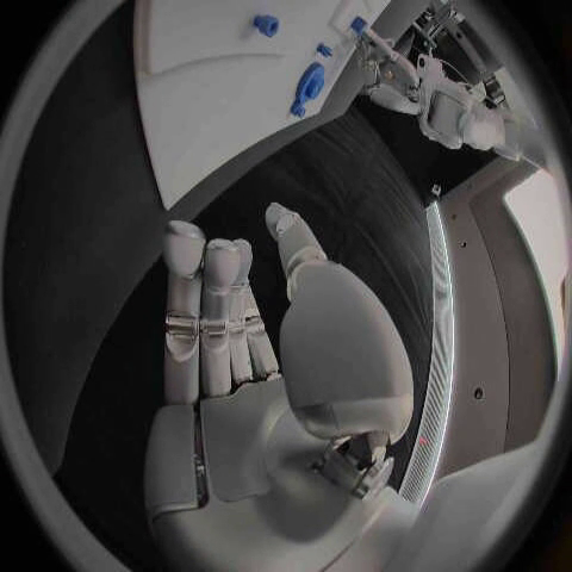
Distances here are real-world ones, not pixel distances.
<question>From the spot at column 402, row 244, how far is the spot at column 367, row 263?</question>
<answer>about 24.5 inches</answer>
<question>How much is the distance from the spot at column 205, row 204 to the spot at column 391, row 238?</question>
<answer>about 54.3 inches</answer>
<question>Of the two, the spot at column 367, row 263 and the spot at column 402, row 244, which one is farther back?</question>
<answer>the spot at column 402, row 244</answer>
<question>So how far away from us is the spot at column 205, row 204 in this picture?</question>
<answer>about 8.6 inches</answer>
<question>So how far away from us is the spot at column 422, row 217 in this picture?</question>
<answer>about 64.8 inches</answer>
